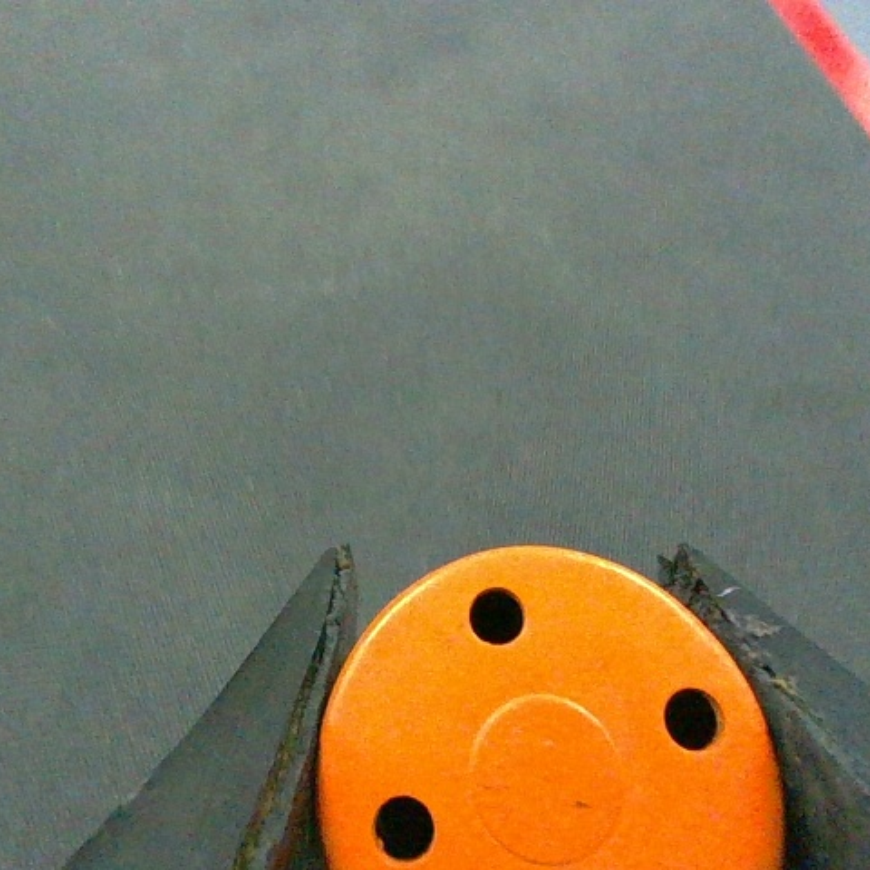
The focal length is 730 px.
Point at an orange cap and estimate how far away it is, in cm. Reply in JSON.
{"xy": [531, 711], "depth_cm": 7.1}
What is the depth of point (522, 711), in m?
0.07
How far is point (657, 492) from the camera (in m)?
0.24
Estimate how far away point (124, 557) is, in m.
0.23
